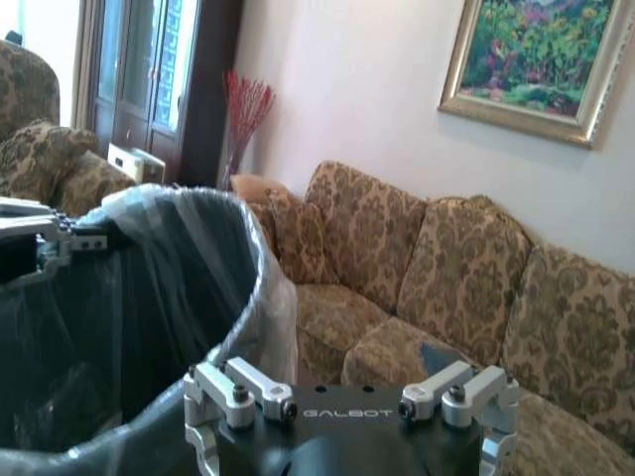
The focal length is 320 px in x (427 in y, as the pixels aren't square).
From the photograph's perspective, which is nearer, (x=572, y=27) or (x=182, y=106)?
(x=572, y=27)

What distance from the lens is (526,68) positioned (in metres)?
1.793

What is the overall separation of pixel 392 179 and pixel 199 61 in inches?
66.77

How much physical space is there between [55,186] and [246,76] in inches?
69.71

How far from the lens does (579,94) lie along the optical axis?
5.516 feet

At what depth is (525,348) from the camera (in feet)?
4.967

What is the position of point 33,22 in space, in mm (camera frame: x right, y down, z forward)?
(-2825, -1637, 3175)

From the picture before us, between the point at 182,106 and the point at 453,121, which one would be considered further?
the point at 182,106

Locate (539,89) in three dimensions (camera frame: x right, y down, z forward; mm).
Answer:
(1216, -639, 1771)

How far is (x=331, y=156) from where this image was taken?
2411 mm

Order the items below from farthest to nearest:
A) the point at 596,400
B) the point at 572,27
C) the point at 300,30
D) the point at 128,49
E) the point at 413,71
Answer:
1. the point at 128,49
2. the point at 300,30
3. the point at 413,71
4. the point at 572,27
5. the point at 596,400

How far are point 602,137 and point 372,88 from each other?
1311mm

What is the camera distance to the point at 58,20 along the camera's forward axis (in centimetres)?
330.7

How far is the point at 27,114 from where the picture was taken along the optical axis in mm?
1590

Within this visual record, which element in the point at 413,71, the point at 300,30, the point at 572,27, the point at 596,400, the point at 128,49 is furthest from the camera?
the point at 128,49

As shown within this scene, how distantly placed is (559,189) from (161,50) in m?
3.014

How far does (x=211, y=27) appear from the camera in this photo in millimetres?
2599

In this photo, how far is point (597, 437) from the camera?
128.2 cm

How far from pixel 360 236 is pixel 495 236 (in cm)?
72.3

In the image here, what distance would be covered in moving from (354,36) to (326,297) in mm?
1487

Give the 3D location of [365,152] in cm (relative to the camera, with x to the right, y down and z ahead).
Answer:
(32.4, -48.6, 228.7)

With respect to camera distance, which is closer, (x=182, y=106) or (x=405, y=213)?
(x=405, y=213)

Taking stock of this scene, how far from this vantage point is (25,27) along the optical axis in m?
3.144
